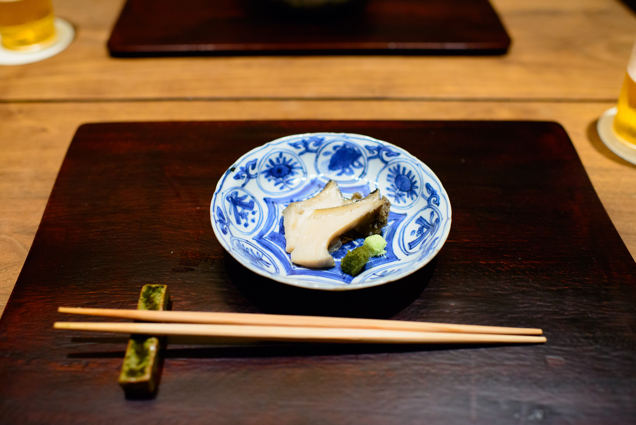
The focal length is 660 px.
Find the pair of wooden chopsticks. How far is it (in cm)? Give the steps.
Position in the image: (298, 326)
Opposite edges: (57, 322), (542, 337)
Size in pixels = sqrt((542 - 57)**2 + (337 - 322)**2) = 485 px
True size ~ 23.1 cm
Distance from the camera = focal length * true size / size in pixels = 660 * 23.1 / 485 = 31.4 cm
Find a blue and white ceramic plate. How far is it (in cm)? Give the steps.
Position in the image: (303, 180)
Opposite edges: (212, 203), (450, 211)
Size in pixels = sqrt((450 - 212)**2 + (211 - 203)**2) = 238 px
True size ~ 13.9 cm
Distance from the camera = focal length * true size / size in pixels = 660 * 13.9 / 238 = 38.5 cm
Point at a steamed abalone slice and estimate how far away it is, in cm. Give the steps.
Position in the image: (337, 226)
Opposite edges: (291, 255), (388, 199)
Size in pixels = sqrt((388 - 291)**2 + (255 - 199)**2) = 112 px
True size ~ 6.1 cm
Distance from the camera = focal length * true size / size in pixels = 660 * 6.1 / 112 = 35.9 cm
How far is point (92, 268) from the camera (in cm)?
35.8
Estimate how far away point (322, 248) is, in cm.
34.9
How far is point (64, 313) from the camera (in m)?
0.34
